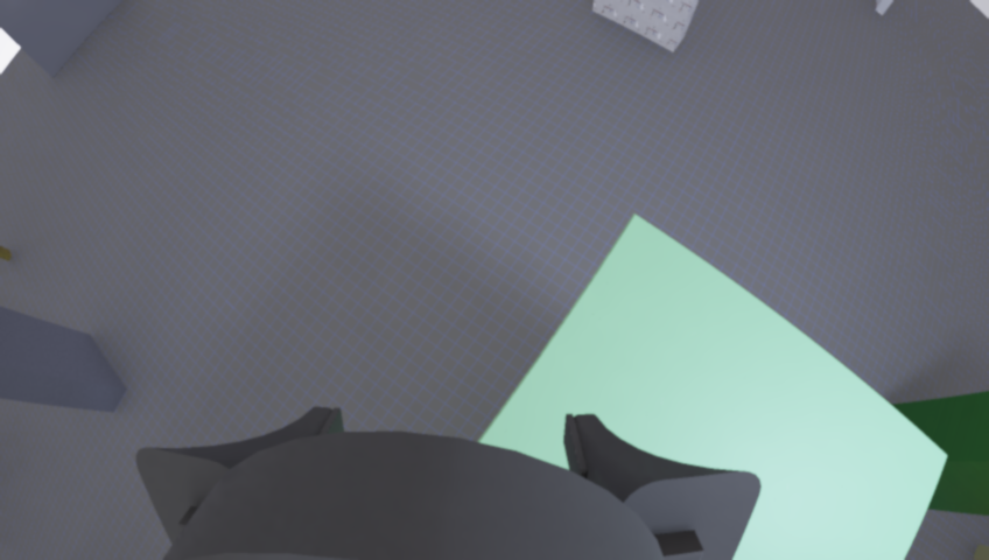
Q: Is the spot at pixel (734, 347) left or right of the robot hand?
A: The spot at pixel (734, 347)? right.
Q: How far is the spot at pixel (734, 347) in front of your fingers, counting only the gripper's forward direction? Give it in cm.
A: Estimated 29.7 centimetres.
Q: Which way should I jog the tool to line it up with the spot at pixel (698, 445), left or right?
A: right
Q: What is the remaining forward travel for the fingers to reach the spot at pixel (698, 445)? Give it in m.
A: 0.248 metres forward.
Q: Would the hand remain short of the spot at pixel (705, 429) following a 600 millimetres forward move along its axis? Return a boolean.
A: false
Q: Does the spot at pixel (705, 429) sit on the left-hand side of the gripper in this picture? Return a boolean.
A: false
